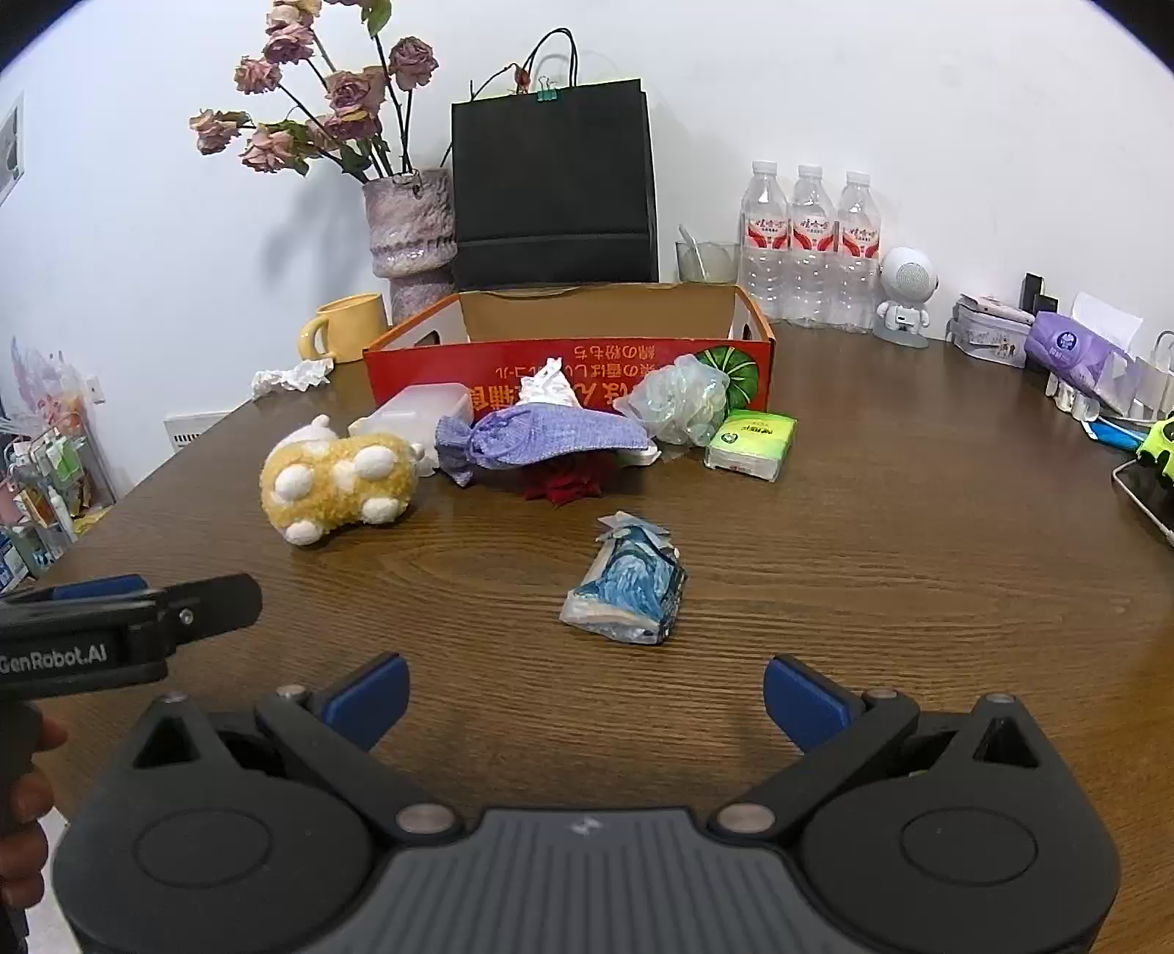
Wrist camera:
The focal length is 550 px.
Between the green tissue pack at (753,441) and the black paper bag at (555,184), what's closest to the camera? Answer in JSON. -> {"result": "green tissue pack"}
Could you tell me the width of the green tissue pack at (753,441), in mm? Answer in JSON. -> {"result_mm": 51}
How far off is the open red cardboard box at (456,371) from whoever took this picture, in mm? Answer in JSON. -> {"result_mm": 415}
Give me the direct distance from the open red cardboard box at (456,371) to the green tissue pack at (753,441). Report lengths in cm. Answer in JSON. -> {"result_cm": 23.5}
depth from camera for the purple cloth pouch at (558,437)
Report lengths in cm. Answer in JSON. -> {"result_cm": 30.4}
